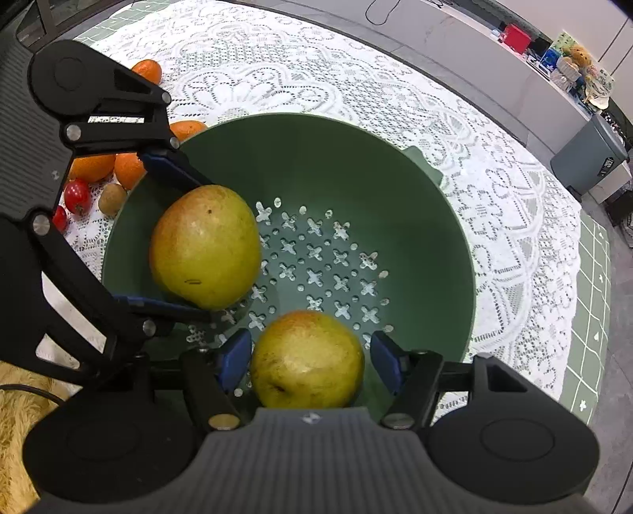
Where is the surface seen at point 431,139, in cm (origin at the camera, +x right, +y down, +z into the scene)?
(13.9, -14.6, 30.2)

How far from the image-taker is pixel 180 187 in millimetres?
153

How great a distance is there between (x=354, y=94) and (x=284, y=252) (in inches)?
9.01

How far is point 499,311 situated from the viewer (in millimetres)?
232

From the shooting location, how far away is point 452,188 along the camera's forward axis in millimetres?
278

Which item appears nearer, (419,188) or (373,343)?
(373,343)

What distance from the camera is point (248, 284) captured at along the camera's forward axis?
15.4 cm

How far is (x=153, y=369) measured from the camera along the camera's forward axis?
8.5 centimetres

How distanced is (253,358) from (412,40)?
5.495 ft

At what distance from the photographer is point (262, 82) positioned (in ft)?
0.98

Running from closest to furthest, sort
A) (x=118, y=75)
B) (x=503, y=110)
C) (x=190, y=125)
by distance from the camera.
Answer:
1. (x=118, y=75)
2. (x=190, y=125)
3. (x=503, y=110)

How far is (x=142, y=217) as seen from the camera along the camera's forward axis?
14.7cm

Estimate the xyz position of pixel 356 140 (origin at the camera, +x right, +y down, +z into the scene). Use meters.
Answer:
(0.029, -0.081, 0.178)

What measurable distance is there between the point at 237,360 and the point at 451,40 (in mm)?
1632

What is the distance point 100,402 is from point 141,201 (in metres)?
0.12

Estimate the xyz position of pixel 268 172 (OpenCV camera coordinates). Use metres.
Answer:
(-0.031, -0.068, 0.206)

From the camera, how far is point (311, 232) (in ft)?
0.77

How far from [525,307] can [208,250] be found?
28.6cm

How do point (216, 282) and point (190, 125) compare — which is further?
point (190, 125)

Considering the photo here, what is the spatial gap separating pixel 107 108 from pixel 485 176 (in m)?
0.36

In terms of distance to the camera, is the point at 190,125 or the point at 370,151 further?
the point at 190,125

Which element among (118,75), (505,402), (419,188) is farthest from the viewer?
(419,188)

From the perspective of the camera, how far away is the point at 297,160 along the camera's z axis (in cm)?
20.0
